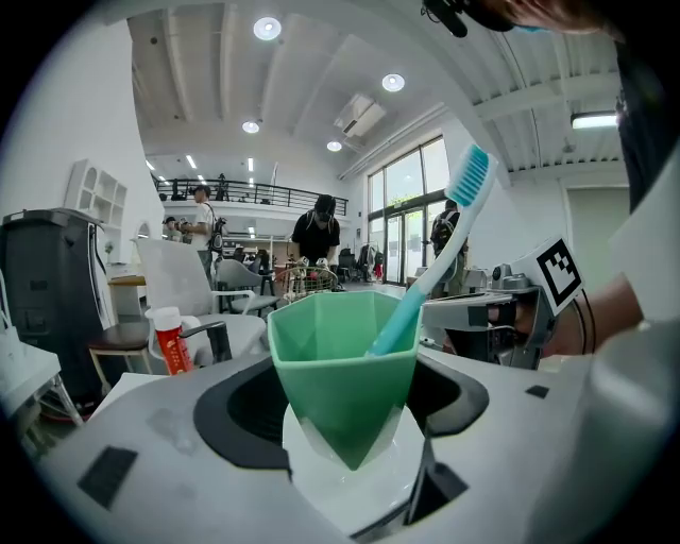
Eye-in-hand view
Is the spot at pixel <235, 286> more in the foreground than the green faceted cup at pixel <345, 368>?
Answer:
no
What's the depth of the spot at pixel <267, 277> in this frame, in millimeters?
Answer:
about 1499 millimeters
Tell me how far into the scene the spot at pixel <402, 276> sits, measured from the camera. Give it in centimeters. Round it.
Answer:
about 513 centimeters
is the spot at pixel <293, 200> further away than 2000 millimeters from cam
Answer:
yes
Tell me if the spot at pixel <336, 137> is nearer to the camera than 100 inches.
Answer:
no
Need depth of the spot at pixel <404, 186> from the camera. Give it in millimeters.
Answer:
about 4774 millimeters
